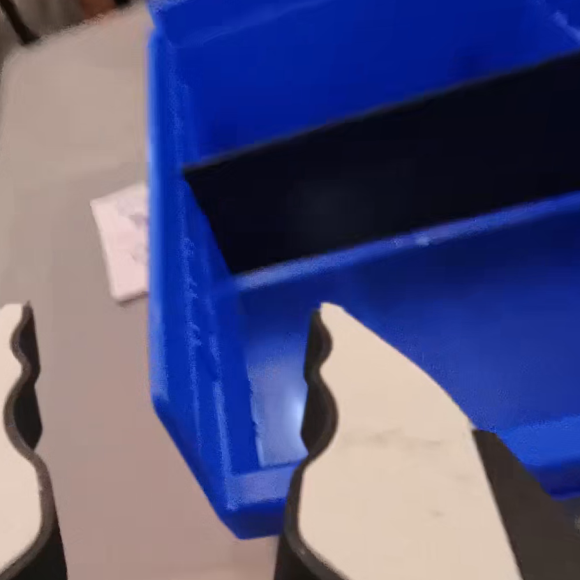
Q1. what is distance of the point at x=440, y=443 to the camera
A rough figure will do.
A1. I'd say 9 cm.

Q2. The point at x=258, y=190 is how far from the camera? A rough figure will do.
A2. The depth is 27 cm.

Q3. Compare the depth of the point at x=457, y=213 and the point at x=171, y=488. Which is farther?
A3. The farther one is the point at x=457, y=213.

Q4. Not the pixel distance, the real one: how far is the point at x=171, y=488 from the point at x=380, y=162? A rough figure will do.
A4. It's about 17 cm.

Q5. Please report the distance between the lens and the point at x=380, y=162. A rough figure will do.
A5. Its depth is about 27 cm.

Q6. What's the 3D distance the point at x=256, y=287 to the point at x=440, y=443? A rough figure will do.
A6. About 22 cm apart.

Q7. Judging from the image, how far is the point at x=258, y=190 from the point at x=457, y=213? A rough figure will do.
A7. ~10 cm

